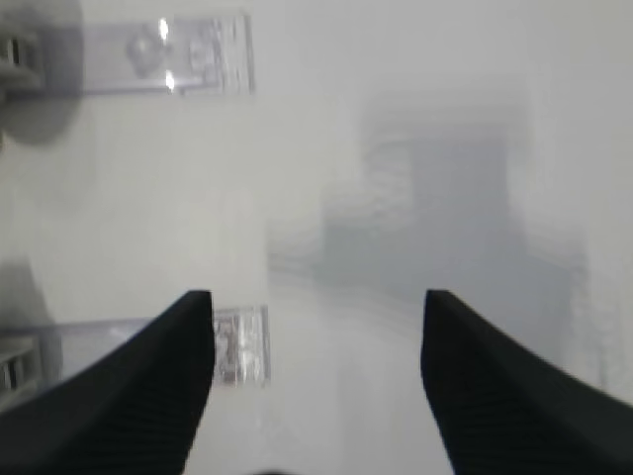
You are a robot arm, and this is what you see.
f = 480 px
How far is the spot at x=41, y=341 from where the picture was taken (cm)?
25.4 centimeters.
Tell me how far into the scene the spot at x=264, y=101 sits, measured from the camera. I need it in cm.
24.9 centimeters.
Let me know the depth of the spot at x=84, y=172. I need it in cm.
24.9 centimeters.
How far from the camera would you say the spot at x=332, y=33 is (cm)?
24.7 centimeters.
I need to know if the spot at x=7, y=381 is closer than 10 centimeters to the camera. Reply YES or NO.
NO.
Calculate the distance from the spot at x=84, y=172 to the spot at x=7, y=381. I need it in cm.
10.7 centimeters.
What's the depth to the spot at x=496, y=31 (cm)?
24.9 centimeters.
